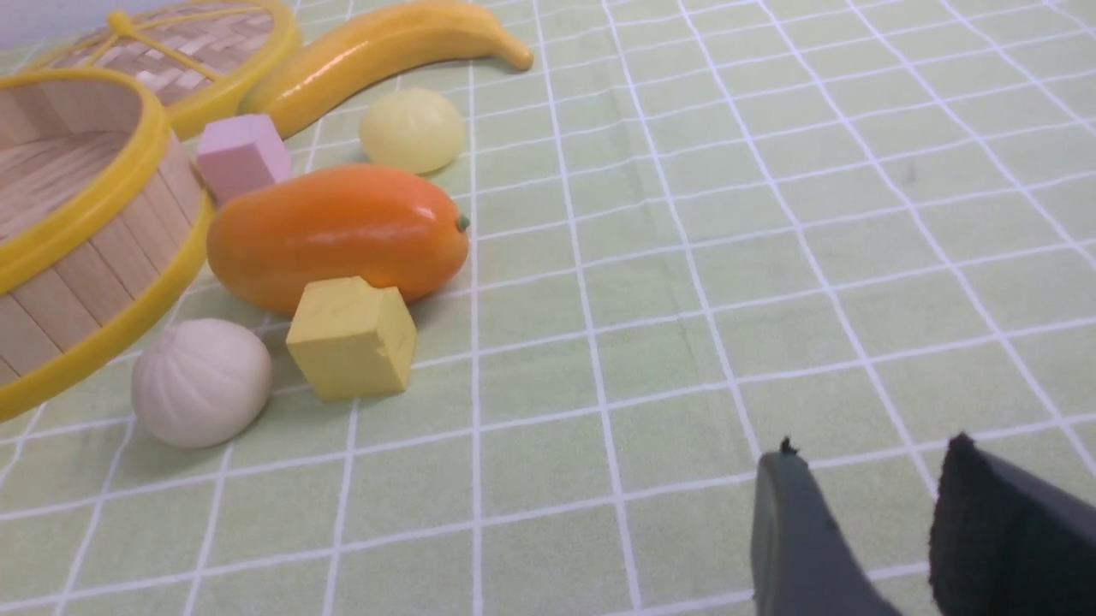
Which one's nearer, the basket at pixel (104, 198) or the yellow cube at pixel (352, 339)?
yellow cube

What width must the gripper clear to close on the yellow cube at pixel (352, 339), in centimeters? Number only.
5.3

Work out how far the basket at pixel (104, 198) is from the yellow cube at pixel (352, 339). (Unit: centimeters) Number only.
14.6

